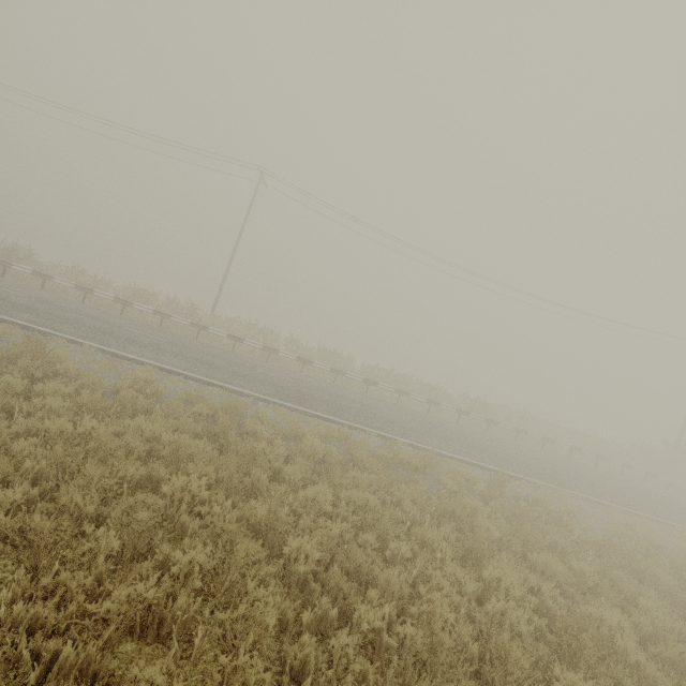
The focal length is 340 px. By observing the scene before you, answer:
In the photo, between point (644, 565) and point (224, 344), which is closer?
point (644, 565)

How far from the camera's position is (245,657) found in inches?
118

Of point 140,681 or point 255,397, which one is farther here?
point 255,397

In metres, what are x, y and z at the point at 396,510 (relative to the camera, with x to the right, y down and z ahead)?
(1.10, 3.47, 7.09)

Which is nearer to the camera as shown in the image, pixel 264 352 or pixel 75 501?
pixel 75 501

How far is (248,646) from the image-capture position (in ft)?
10.8

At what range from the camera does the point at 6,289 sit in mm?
14102

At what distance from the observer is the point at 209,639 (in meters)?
3.58

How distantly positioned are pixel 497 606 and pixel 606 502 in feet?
41.4

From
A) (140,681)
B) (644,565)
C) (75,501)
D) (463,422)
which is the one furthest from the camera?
(463,422)

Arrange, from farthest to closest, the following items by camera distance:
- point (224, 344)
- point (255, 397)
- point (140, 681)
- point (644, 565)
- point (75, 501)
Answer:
point (224, 344), point (255, 397), point (644, 565), point (75, 501), point (140, 681)

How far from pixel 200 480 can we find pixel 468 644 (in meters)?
4.16

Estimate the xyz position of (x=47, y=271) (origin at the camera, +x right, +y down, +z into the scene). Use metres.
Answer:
(-19.16, -4.62, 22.25)

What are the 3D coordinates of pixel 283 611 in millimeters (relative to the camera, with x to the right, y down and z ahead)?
(-689, 3110, 3973)

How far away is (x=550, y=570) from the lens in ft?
21.4

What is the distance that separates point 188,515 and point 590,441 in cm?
3303

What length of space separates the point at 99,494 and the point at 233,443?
3.05 m

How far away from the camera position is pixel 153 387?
28.6 ft

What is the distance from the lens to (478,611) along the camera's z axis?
4926 millimetres

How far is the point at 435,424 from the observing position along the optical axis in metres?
17.0

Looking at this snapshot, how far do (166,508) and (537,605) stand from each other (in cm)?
639

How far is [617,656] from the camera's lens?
498 centimetres
